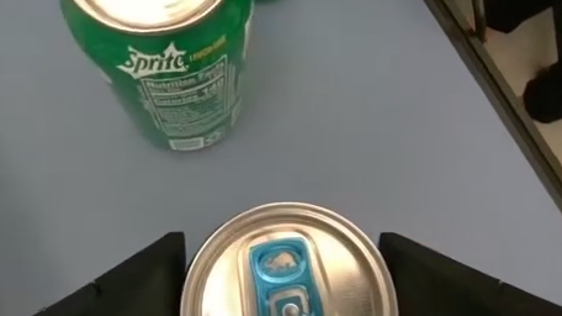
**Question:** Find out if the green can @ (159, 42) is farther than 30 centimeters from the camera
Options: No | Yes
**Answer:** No

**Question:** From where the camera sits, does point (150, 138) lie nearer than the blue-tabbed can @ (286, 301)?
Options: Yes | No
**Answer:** No

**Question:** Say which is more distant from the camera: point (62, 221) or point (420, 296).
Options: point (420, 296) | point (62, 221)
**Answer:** point (62, 221)

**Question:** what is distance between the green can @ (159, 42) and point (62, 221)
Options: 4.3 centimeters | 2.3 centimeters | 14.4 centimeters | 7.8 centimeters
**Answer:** 14.4 centimeters

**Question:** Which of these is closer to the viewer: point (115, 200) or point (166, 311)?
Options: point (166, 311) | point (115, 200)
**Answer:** point (166, 311)

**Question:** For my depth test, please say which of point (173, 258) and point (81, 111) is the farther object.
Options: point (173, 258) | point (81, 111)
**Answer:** point (81, 111)

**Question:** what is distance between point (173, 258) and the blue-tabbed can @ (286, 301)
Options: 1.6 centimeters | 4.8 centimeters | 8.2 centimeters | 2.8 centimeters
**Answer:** 2.8 centimeters

